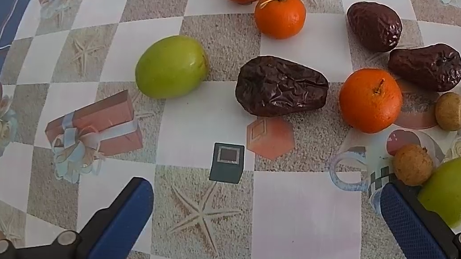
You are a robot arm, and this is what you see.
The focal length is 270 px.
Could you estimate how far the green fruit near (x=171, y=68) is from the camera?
16.1 centimeters.

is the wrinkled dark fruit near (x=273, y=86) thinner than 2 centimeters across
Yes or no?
No.

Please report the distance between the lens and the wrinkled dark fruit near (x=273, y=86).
15.3 centimeters.

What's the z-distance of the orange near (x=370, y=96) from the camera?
14.8 centimeters.

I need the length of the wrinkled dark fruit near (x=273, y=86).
5.5 centimeters.

